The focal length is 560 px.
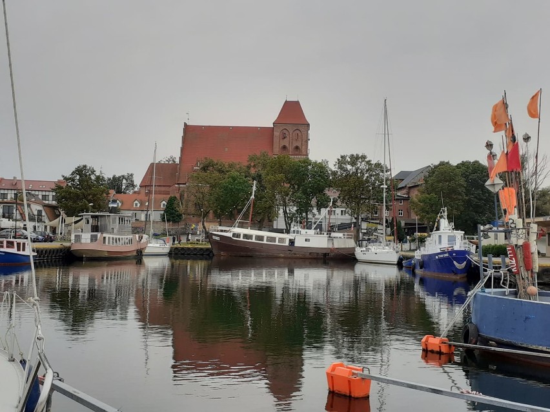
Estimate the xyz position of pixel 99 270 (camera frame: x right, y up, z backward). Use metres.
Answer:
(-13.83, -5.08, -44.19)

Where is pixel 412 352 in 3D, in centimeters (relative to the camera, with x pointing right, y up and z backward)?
(405, -431, -1652)

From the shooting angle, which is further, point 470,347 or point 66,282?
point 66,282

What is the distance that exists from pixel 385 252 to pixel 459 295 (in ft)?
91.1

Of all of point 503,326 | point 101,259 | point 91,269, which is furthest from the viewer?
point 101,259

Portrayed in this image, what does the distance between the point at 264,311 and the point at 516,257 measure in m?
11.3

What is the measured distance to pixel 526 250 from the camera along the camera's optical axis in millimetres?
15414

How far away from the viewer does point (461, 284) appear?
1544 inches

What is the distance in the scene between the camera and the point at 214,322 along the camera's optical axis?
20766mm

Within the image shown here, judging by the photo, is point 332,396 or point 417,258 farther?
point 417,258

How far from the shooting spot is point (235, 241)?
67.3 meters

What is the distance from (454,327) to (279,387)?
10179 millimetres

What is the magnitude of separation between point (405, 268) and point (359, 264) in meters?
6.39

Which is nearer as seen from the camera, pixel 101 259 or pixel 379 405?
pixel 379 405

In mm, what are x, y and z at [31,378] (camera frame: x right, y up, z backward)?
(-2950, -2100, -6820)

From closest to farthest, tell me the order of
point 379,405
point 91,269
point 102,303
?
point 379,405, point 102,303, point 91,269

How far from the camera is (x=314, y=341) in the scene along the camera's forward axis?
17672mm

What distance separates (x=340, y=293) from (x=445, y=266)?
50.3 feet

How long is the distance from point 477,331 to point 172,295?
664 inches

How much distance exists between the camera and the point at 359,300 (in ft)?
94.0

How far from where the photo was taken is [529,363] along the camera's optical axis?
14.6 meters

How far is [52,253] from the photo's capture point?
55.2 m

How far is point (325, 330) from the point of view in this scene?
64.5ft
